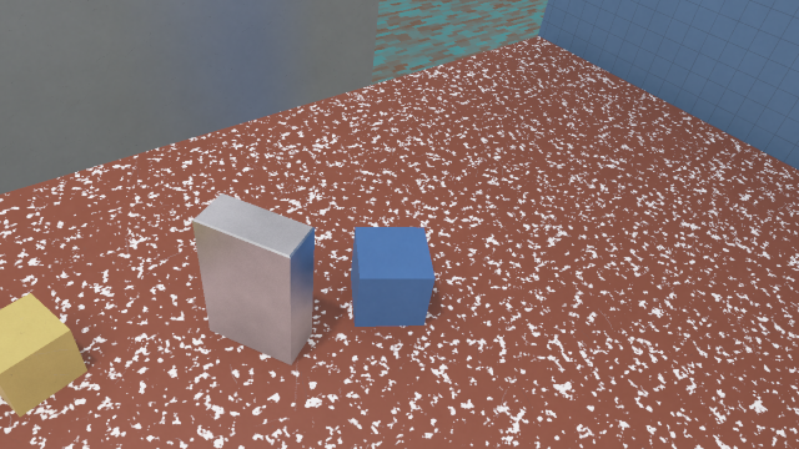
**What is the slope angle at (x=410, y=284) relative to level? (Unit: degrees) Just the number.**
89

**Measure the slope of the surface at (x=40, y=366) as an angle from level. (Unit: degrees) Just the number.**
90

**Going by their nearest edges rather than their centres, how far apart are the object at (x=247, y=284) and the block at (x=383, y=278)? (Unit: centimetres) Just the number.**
2.5

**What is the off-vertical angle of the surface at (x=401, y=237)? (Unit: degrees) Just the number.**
90

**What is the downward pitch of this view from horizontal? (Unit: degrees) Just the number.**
41

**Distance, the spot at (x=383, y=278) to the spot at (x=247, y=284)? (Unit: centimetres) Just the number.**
7.2

